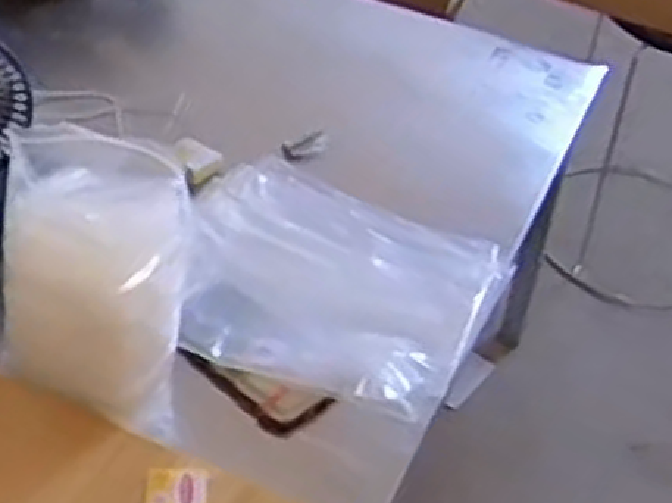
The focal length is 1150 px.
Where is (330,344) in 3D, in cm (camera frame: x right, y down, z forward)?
(-0.5, 8.1, 100.2)

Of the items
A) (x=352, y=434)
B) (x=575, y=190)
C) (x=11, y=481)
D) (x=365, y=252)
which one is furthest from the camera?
(x=575, y=190)

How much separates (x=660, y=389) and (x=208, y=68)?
2.585 feet

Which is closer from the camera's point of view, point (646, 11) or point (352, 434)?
point (352, 434)

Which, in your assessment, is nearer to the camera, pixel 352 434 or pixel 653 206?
pixel 352 434

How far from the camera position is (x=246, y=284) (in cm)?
105.1

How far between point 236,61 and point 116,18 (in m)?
0.167

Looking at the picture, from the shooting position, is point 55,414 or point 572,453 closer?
point 55,414

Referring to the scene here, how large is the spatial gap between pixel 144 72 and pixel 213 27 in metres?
0.112

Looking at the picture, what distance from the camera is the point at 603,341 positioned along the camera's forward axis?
1.714 m

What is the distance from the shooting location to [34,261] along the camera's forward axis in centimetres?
82.8

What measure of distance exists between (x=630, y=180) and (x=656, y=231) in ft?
0.534

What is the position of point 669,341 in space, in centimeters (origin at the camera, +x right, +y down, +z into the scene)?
(49.7, 13.5, 171.6)

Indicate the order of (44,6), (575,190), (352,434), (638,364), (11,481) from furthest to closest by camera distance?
(575,190)
(638,364)
(44,6)
(352,434)
(11,481)

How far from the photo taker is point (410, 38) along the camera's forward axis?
1486 mm

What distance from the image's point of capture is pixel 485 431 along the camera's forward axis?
1.603 m

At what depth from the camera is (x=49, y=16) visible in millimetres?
1498

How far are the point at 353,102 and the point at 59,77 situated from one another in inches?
15.35

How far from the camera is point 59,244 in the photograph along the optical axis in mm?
792

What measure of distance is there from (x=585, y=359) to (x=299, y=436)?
81.6cm

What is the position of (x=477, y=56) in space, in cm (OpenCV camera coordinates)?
(17.9, -24.7, 146.1)

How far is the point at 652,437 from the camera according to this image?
1.606m

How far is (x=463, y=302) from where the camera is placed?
3.491 feet
